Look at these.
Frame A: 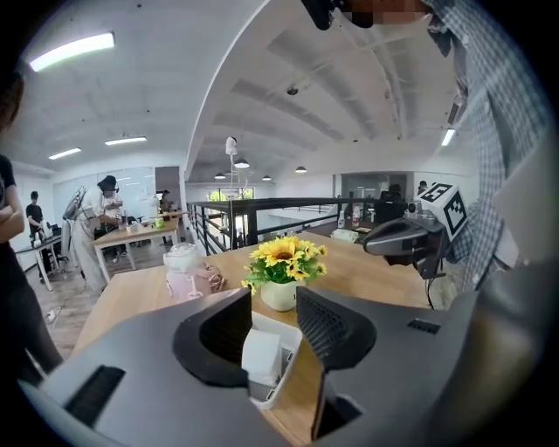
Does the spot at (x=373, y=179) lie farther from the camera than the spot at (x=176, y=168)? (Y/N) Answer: Y
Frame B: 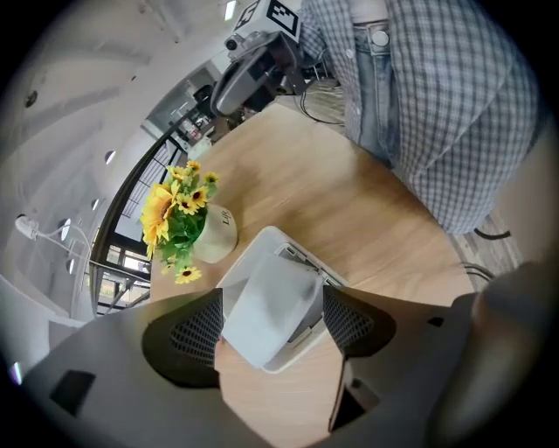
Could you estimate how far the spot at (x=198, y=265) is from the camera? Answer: 0.9 feet
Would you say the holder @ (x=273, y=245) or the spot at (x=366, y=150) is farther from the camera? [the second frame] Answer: The spot at (x=366, y=150)
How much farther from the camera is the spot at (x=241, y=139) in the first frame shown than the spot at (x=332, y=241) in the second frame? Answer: 13.5 feet
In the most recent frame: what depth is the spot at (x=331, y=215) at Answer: 0.7 feet
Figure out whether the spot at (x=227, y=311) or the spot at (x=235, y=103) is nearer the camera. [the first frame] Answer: The spot at (x=227, y=311)
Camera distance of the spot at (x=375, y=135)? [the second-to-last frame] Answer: 12.6 feet
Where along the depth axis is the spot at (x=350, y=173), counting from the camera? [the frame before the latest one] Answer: 16.5 feet
